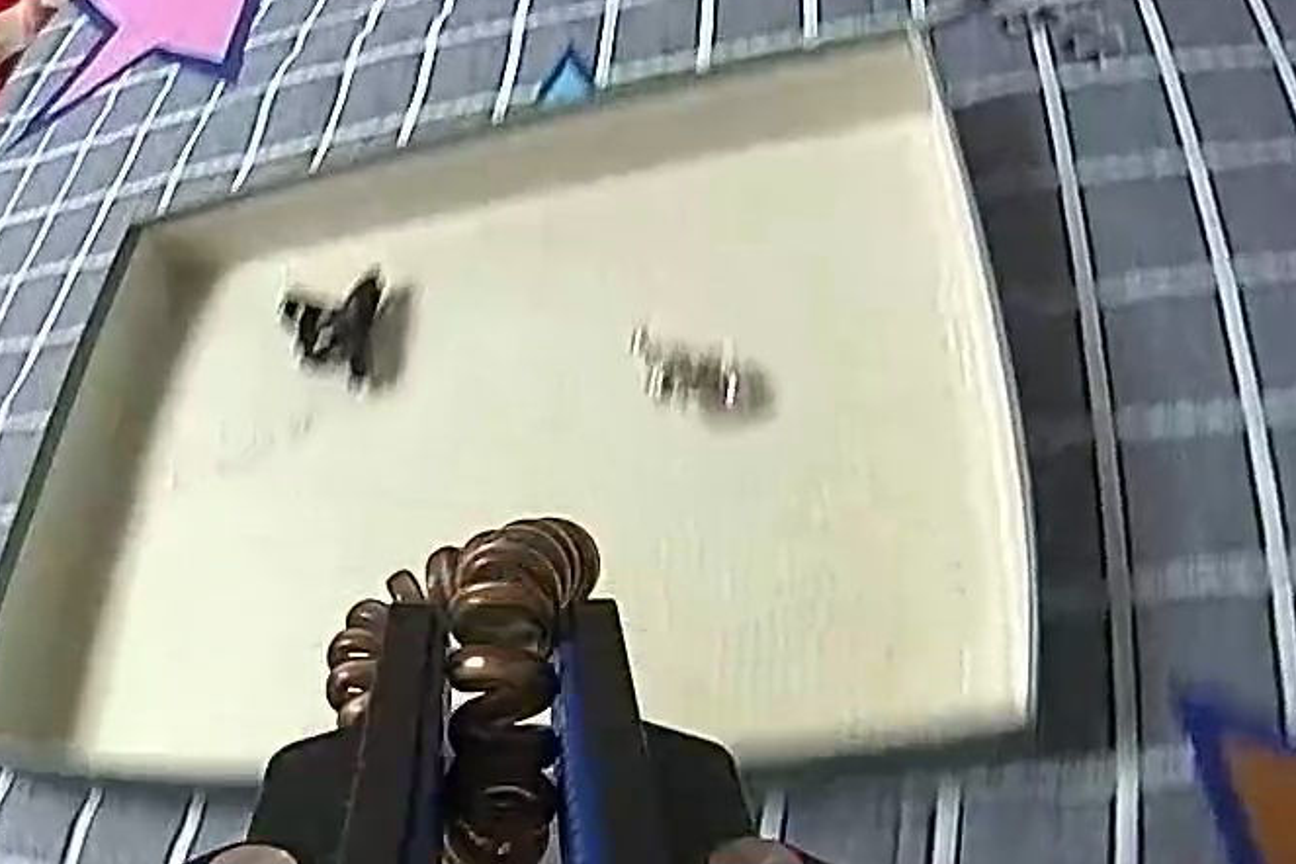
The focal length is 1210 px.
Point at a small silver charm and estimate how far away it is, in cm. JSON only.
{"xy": [691, 376], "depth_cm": 32.6}
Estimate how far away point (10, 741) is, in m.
0.330
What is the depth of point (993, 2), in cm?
37.1
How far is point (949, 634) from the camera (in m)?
0.253
